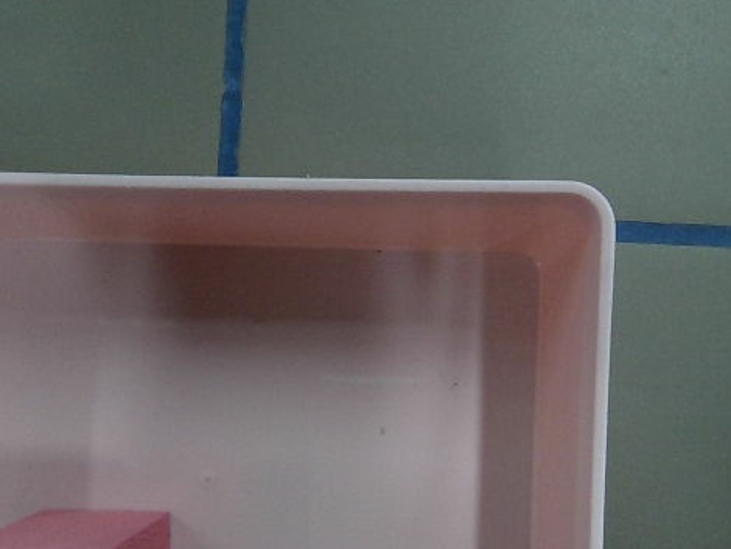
Prompt: Estimate the real-world distance between pixel (722, 56) and pixel (128, 167). [millimeters] Roughly is fine. Digits only.
Response: 286

Prompt: Estimate the real-world distance between pixel (668, 517) and pixel (694, 90). [millimeters] Roughly is fine. Digits only.
Response: 196

Prompt: Estimate the real-world distance between pixel (269, 548) and pixel (324, 467). [millimeters] Roughly is fine. Digits only.
Response: 45

Prompt: Camera-to-pixel (269, 548) range? [millimeters] Roughly is fine. Digits only.
Response: 332

